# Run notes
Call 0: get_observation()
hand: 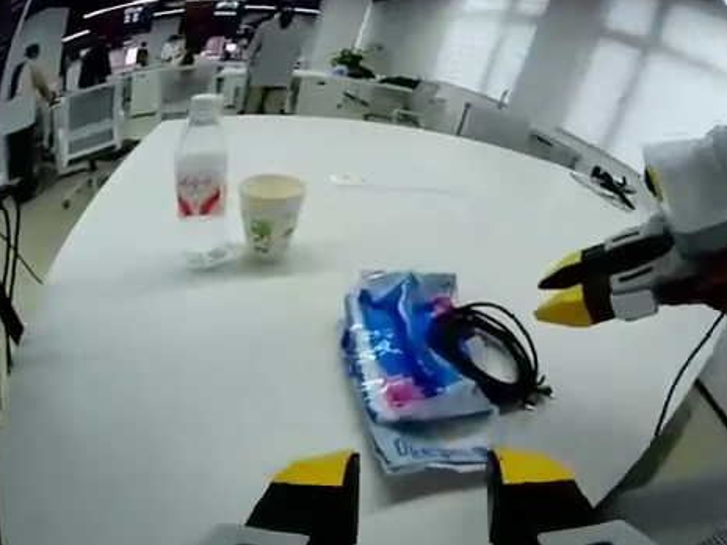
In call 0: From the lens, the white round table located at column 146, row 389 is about 21 centimetres away.
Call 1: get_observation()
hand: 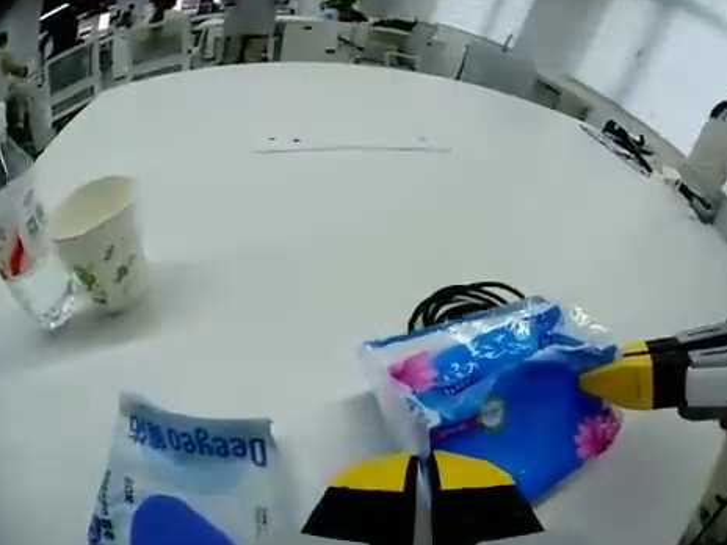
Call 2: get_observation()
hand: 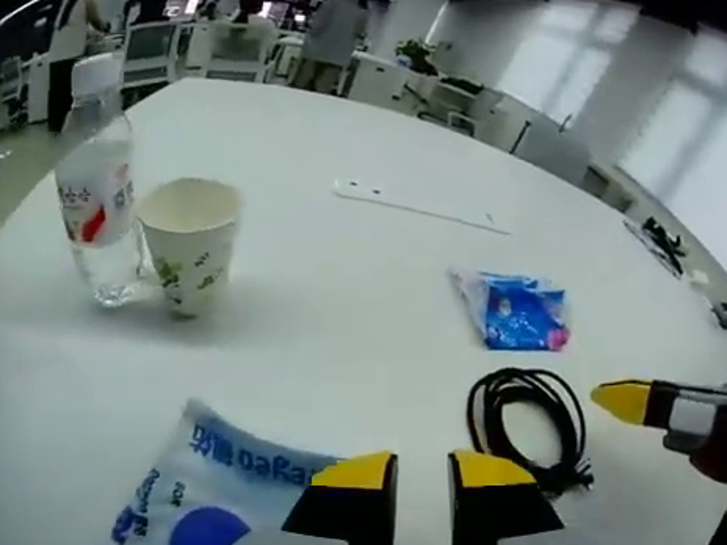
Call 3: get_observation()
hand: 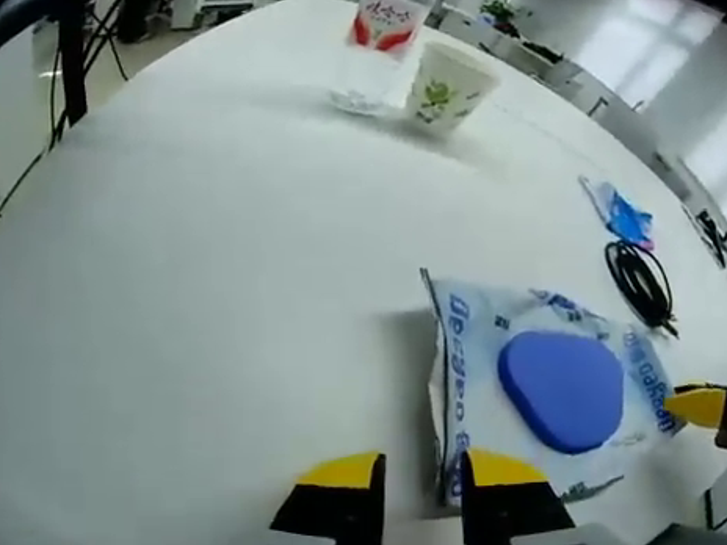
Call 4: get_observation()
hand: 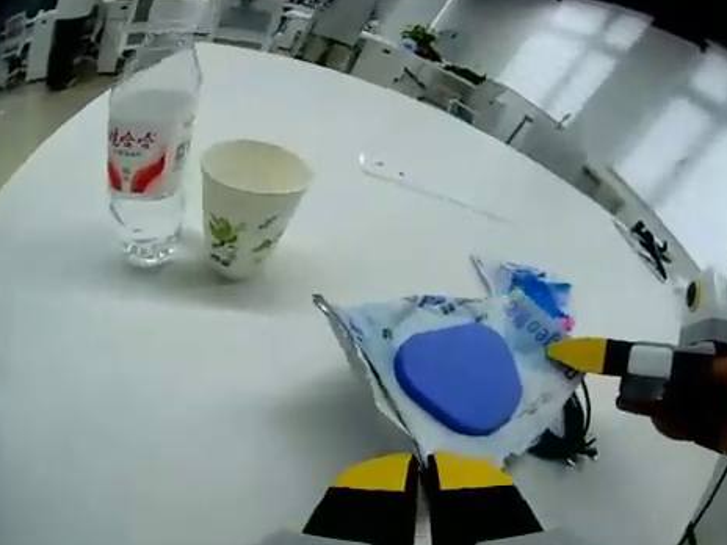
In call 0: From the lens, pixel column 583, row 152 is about 229 centimetres away.
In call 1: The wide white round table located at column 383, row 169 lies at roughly 40 centimetres from the camera.
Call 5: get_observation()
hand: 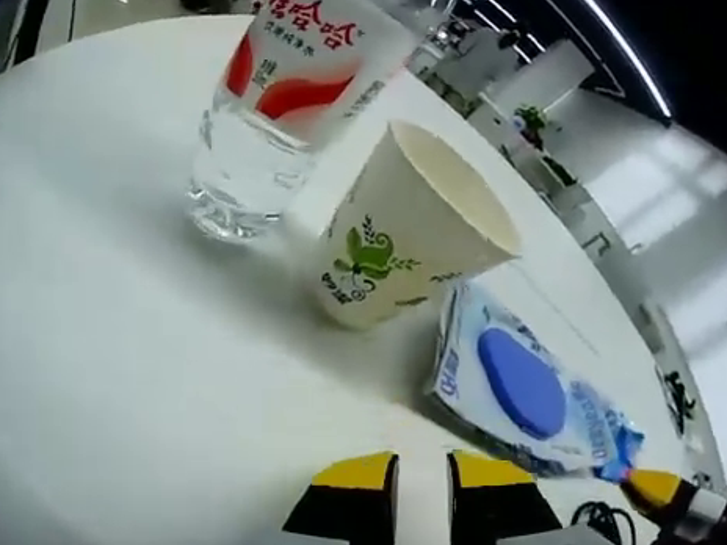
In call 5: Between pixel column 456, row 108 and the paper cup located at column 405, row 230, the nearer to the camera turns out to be the paper cup located at column 405, row 230.
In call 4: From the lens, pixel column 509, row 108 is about 291 centimetres away.
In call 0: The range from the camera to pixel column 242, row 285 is 33 centimetres.
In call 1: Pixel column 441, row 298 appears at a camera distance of 25 centimetres.
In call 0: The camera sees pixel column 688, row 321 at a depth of 46 centimetres.
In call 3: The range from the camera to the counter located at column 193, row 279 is 14 centimetres.
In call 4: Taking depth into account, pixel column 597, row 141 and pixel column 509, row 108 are 97 centimetres apart.
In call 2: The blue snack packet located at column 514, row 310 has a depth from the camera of 32 centimetres.
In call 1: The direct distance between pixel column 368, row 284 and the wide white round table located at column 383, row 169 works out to 19 centimetres.
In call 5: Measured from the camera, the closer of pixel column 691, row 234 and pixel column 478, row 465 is pixel column 478, row 465.
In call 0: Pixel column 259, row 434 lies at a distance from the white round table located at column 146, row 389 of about 10 centimetres.
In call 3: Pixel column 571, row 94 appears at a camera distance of 250 centimetres.
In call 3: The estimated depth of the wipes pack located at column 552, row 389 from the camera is 15 centimetres.
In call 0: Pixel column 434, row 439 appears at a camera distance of 21 centimetres.
